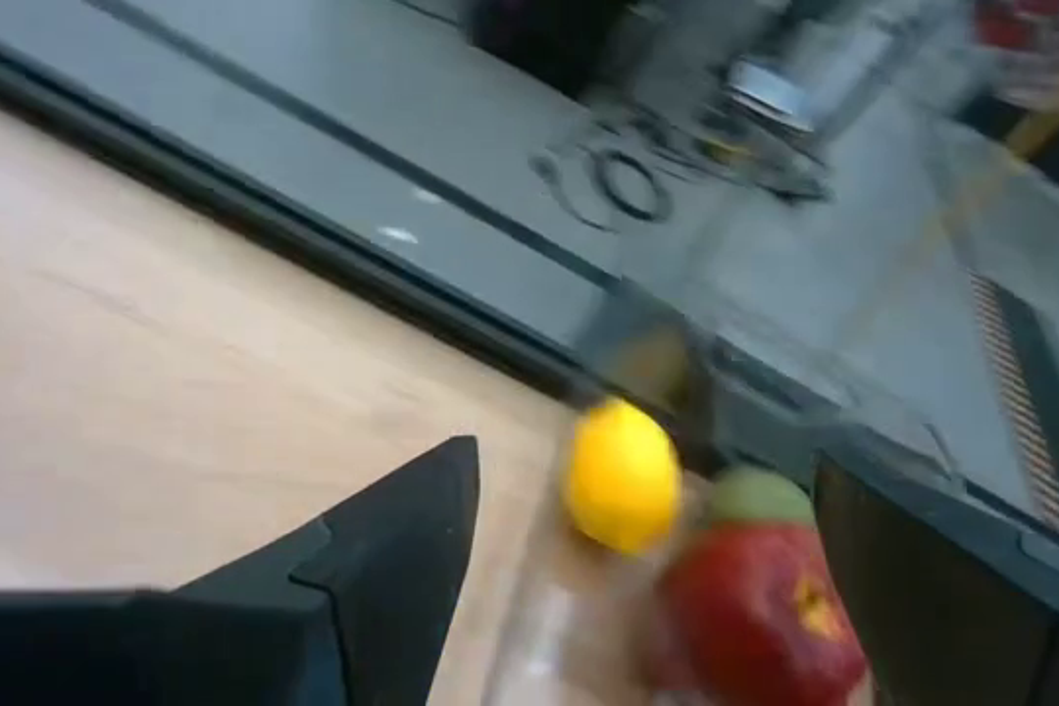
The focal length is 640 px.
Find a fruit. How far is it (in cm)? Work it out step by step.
Position in the image: (622, 481)
Opposite edges: (611, 548), (639, 410)
Span in pixels = √((639 - 611)² + (548 - 410)²) = 141 px
Real span ≈ 6.1 cm
Distance from the camera = focal length × real span / span in pixels = 640 × 6.1 / 141 = 27.7 cm
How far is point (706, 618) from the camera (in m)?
0.220
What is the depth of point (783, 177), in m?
2.685
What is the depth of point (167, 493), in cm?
22.6
